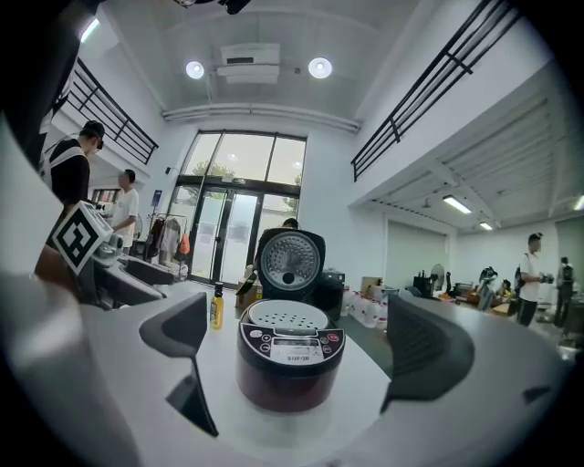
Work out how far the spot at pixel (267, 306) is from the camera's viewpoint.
around 0.43 metres
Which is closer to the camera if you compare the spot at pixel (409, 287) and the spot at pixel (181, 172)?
the spot at pixel (409, 287)
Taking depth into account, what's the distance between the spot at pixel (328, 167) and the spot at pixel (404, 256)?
around 3.19 metres
